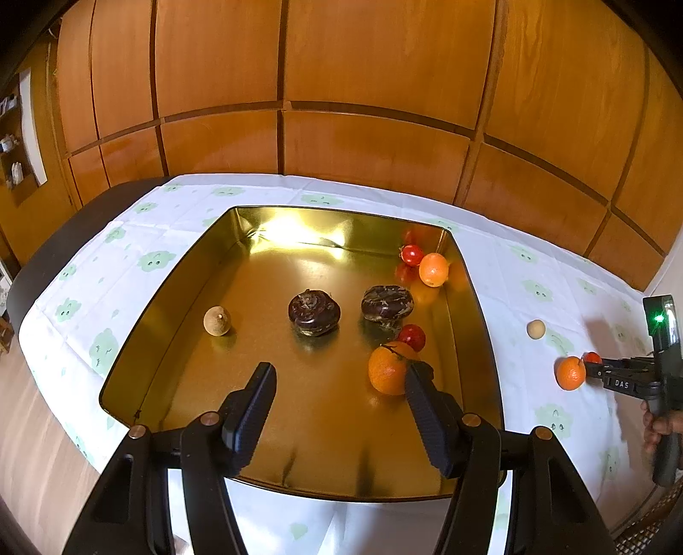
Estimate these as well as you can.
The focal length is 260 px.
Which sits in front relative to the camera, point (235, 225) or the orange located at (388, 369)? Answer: orange located at (388, 369)
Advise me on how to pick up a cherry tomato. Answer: Grip it lightly so that its thin skin doesn't split.
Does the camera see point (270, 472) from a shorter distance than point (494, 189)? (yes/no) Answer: Yes
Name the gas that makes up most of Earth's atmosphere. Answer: Nitrogen
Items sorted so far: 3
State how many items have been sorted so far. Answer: So far, 3 items have been sorted.
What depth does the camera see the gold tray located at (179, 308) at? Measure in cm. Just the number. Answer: 22.6
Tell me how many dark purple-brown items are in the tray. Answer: Two
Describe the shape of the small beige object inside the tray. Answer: It is roughly round, like a small ball.
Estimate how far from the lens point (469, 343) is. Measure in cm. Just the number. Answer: 20.6
